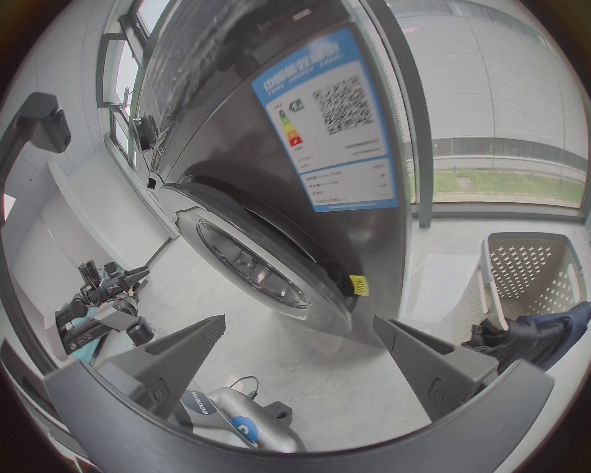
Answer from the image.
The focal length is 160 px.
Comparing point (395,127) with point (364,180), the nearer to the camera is point (395,127).
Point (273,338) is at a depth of 667 mm.
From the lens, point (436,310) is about 444 mm away.
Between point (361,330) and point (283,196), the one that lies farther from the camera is point (361,330).
